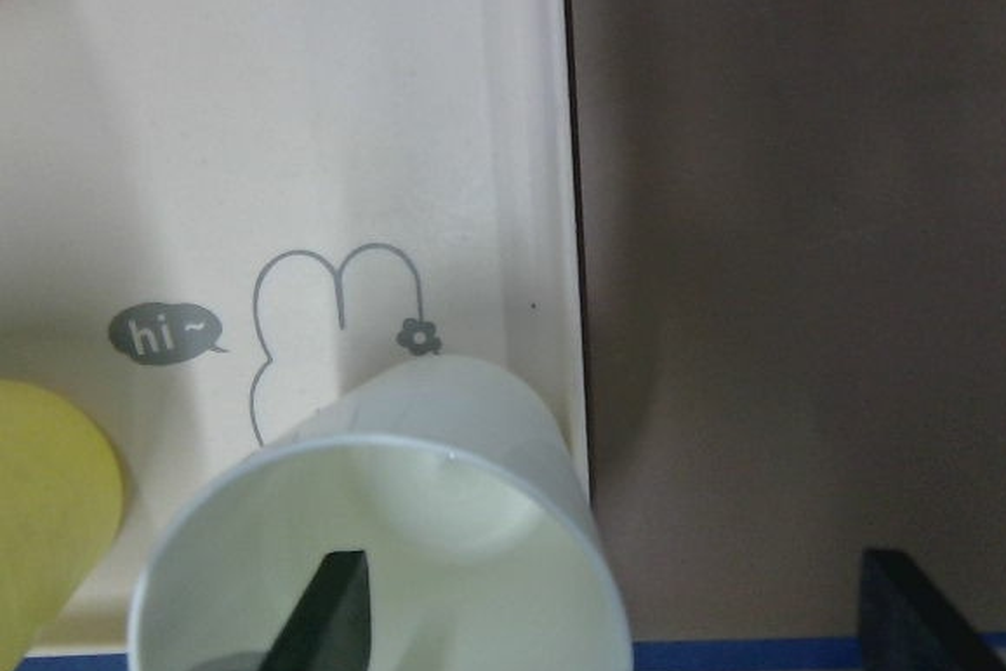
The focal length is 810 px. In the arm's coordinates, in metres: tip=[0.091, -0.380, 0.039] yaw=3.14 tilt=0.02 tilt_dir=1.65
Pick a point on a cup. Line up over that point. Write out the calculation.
Cup: at (438, 470)
Going straight down, the gripper lands at: (622, 566)
Offset right in the picture: about -0.044 m
Offset up in the picture: about 0.003 m
Picture right, in the arm's axes = (cos(yaw), sin(yaw)) = (cos(3.14), sin(3.14)) = (-1.000, 0.002)
Picture up, in the arm's axes = (-sin(yaw), cos(yaw)) = (-0.002, -1.000)
Move = offset right * picture right + offset up * picture up = -0.044 * (-1.000, 0.002) + 0.003 * (-0.002, -1.000) = (0.044, -0.003) m
New position = tip + move = (0.091, -0.380) + (0.044, -0.003) = (0.135, -0.383) m
Length of the move = sqrt(0.044^2 + (-0.003)^2) = 0.044 m
Lined up to begin with (within 0.02 m)? 0.044 >= 0.02, so no
